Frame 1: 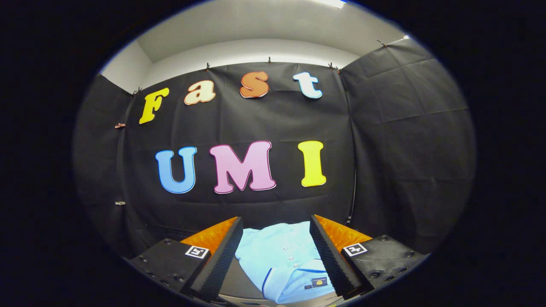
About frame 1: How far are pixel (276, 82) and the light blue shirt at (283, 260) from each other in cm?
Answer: 107.1 cm
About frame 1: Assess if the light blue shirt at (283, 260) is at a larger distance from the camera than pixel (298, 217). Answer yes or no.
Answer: no
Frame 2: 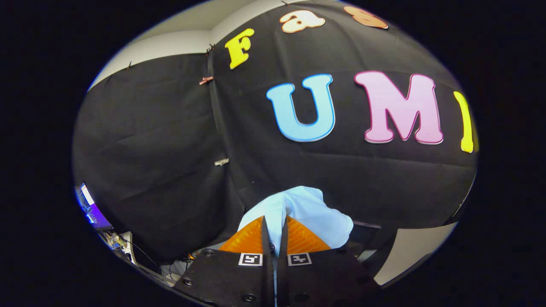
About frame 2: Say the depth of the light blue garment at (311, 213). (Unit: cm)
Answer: 14.2 cm
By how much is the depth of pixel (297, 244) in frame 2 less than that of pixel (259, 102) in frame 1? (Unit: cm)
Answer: 74.1 cm
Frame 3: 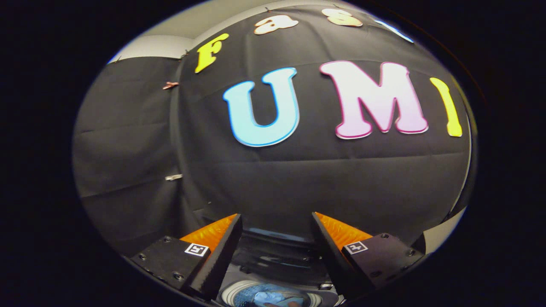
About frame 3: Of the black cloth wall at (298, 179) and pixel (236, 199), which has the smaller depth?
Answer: the black cloth wall at (298, 179)
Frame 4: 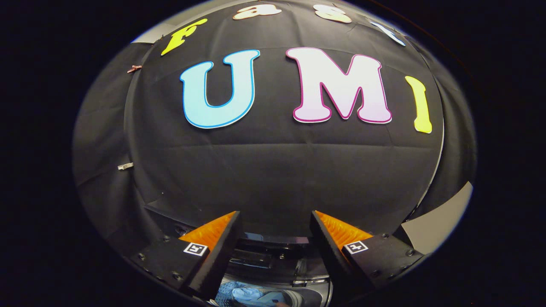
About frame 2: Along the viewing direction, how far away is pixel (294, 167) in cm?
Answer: 72.3 cm
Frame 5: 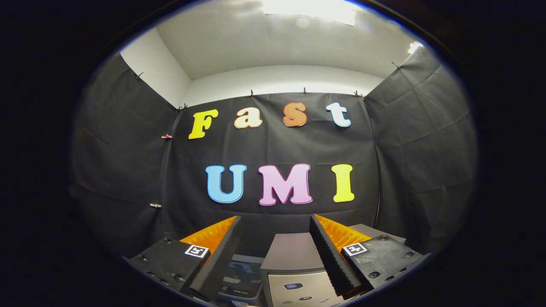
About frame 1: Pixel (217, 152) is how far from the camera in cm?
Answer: 74.4 cm
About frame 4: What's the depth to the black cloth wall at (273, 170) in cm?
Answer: 44.1 cm
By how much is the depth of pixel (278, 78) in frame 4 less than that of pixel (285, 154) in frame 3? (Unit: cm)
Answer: 12.4 cm
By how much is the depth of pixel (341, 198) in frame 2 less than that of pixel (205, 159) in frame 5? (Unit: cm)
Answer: 38.9 cm
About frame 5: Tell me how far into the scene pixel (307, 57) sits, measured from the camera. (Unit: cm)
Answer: 176.9 cm
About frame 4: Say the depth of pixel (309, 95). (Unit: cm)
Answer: 36.5 cm
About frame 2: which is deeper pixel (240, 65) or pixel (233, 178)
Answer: pixel (233, 178)
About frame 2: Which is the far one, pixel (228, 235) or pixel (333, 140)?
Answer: pixel (228, 235)
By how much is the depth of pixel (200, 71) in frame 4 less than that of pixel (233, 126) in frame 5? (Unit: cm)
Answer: 73.8 cm
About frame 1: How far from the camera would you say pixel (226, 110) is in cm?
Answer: 77.9 cm
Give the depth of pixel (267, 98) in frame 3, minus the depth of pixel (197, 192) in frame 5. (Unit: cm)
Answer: -45.9 cm
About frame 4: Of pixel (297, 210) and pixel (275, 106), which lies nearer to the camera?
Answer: pixel (275, 106)
